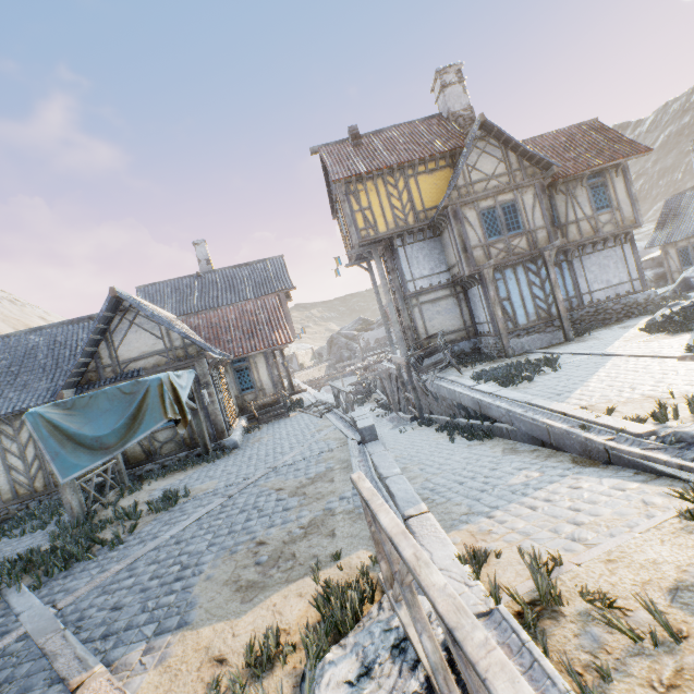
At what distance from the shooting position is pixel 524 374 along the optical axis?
11261 millimetres

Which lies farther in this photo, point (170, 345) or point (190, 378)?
point (170, 345)

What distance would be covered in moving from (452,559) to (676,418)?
462cm

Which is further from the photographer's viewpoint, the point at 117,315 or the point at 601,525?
the point at 117,315

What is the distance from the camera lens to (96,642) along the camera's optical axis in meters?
4.15

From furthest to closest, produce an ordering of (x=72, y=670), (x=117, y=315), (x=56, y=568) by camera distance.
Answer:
(x=117, y=315)
(x=56, y=568)
(x=72, y=670)

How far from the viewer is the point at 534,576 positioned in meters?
3.00

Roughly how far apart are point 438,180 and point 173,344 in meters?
14.0

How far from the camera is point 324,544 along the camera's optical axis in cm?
485

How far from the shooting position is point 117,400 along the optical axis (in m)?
8.89

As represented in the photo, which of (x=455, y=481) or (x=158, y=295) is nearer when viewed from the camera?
(x=455, y=481)

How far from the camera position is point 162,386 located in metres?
8.92

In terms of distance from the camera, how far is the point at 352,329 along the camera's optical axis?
222ft

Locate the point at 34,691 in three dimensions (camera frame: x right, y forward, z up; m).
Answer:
(-3.27, 3.65, -3.60)

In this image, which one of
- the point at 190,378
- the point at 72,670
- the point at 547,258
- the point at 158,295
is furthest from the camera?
the point at 158,295

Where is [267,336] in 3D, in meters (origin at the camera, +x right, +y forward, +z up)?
(-4.15, 18.16, 0.57)

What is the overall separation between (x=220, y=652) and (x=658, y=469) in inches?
215

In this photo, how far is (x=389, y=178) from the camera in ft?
54.8

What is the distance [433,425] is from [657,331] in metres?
8.53

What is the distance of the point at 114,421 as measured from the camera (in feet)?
28.4

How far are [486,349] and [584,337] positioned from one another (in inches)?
154

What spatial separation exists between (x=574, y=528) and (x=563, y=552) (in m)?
0.50

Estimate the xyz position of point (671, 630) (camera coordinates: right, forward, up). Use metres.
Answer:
(2.16, 2.33, -1.88)
